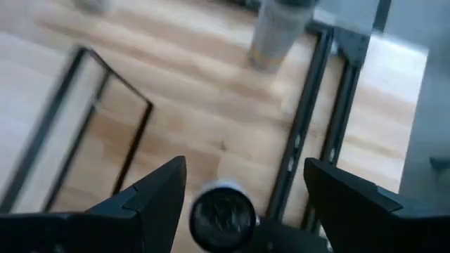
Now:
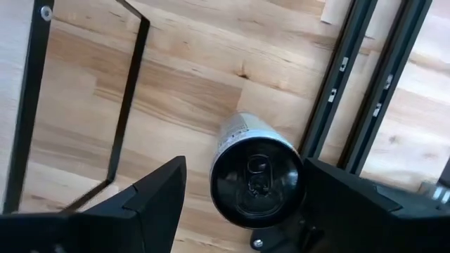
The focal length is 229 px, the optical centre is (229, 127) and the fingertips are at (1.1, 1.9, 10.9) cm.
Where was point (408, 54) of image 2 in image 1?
[344, 132]
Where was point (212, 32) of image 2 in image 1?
[201, 115]
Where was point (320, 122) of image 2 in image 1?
[283, 187]
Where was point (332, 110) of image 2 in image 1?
[291, 178]
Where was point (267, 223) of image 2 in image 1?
[228, 247]
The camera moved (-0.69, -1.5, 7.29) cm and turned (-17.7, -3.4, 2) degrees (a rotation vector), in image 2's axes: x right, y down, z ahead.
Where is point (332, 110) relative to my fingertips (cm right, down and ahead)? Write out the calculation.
Same point in image 1: (291, 178)
Lens distortion: small
Without the rotation = (291, 178) rotated by (17.7, 3.4, -2) degrees = (305, 104)
Disparity in x = 305 - 332 = -27 px
Pixels from centre = 305 - 229 = 76 px
Depth = (focal length * move right - pixels from centre * move ahead) / disparity = (229 * (-0.69) - 76 * 7.29) / (-27) = (-158.01 - 554.04) / (-27) = -712.05 / (-27) = 26.4 cm
Right of the camera = (x - centre x) * depth / focal length = (332 - 229) * 26.4 / 229 = 11.9 cm
Down from the camera = (y - centre y) * depth / focal length = (110 - 127) * 26.4 / 229 = -2.0 cm
From the fingertips = (right, down, depth) - fingertips = (11.9, -2.0, 26.4) - (1.1, 1.9, 10.9) = (10.8, -3.9, 15.5) cm
If I closed now, would that point be between the fingertips? no
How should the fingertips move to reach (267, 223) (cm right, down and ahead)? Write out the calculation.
Same point in image 1: (228, 247)
Lens distortion: small
Without the rotation = (228, 247) rotated by (17.7, 3.4, -2) degrees = (244, 167)
Disparity in y = 167 - 223 = -56 px
Pixels from centre = 167 - 127 = 40 px
Depth = (focal length * move down - pixels from centre * move ahead) / disparity = (229 * (-1.5) - 40 * 7.29) / (-56) = (-343.5 - 291.6) / (-56) = -635.1 / (-56) = 11.3 cm
Right of the camera = (x - centre x) * depth / focal length = (267 - 229) * 11.3 / 229 = 1.9 cm
Down from the camera = (y - centre y) * depth / focal length = (223 - 127) * 11.3 / 229 = 4.7 cm
From the fingertips = (right, down, depth) - fingertips = (1.9, 4.7, 11.3) - (1.1, 1.9, 10.9) = (0.8, 2.8, 0.4) cm
If I closed now, would that point be between the fingertips? no
